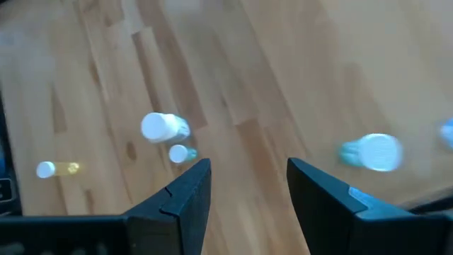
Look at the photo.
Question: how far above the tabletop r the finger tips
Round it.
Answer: ~28 centimeters.

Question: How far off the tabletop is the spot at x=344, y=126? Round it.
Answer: ~15 centimeters.

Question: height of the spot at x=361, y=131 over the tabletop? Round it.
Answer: ~15 centimeters.

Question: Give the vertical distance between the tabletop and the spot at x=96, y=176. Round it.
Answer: ~0 centimeters.

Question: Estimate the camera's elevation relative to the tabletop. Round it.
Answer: ~39 centimeters.

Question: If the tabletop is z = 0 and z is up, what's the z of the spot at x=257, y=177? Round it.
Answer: ~0 centimeters.

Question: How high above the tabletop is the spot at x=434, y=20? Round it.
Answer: ~15 centimeters.

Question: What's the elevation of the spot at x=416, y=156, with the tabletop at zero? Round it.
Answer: ~15 centimeters.

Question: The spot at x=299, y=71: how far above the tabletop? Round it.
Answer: ~15 centimeters.

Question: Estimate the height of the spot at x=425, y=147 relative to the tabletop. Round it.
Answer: ~15 centimeters.

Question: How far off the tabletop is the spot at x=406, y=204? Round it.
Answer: ~15 centimeters.

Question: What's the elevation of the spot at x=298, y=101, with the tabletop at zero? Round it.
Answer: ~15 centimeters.

